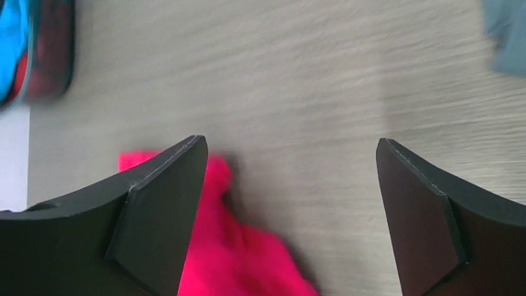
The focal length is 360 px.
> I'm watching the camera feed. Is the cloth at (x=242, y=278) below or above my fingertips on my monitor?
below
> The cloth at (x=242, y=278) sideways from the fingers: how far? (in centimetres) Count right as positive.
-4.3
